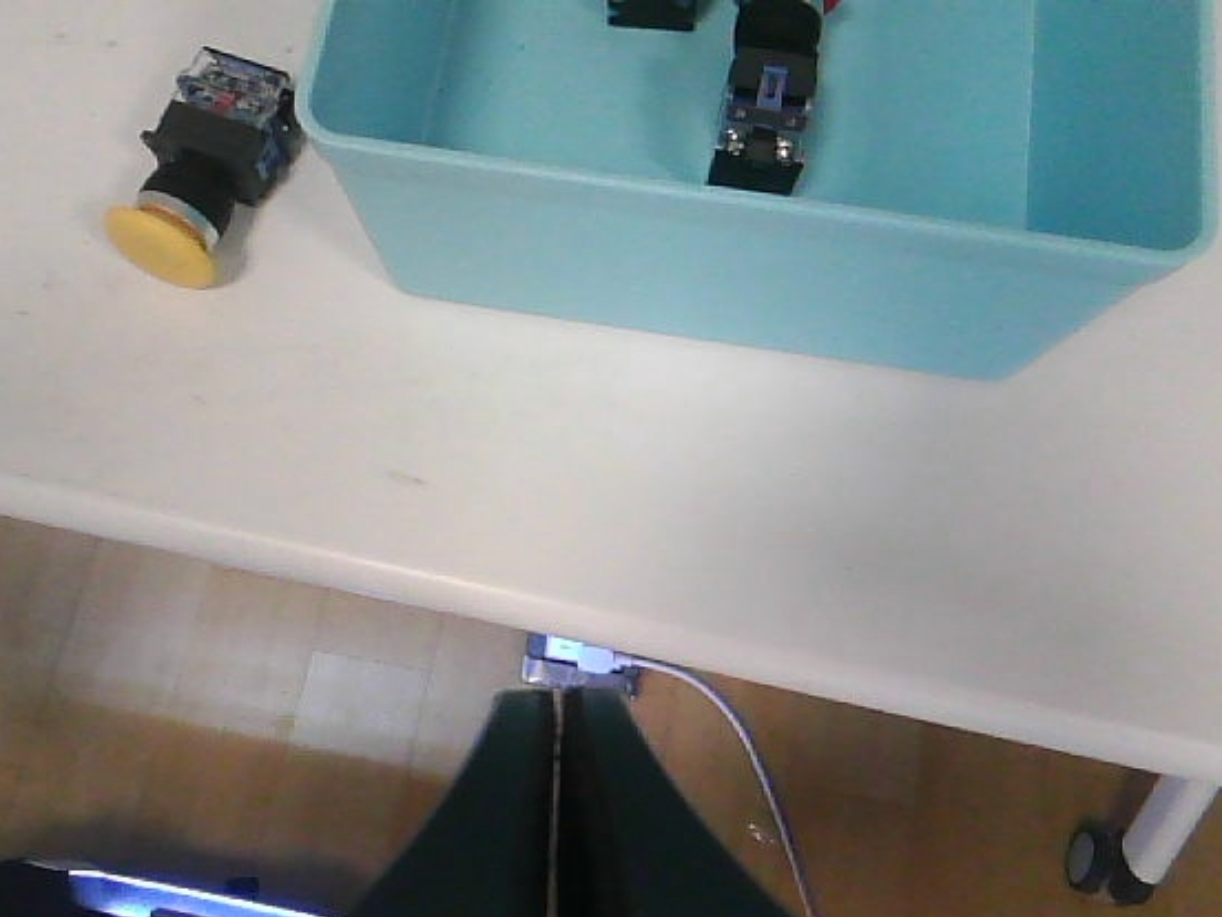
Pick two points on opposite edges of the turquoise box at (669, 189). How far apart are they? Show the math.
Actual span: about 22.9 cm
Edges: (346, 189), (1214, 189)
Span in the image = 1214 - 346 = 868 px
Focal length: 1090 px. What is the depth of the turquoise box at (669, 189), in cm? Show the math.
Depth = focal length * actual span / span in the image = 1090 * 22.9 / 868 = 28.8 cm
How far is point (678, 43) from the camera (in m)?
0.410
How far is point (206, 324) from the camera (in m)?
0.385
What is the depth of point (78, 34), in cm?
41.9
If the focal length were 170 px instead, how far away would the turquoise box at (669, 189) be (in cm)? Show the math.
Depth = focal length * actual span / span in the image = 170 * 22.9 / 868 = 4.5 cm
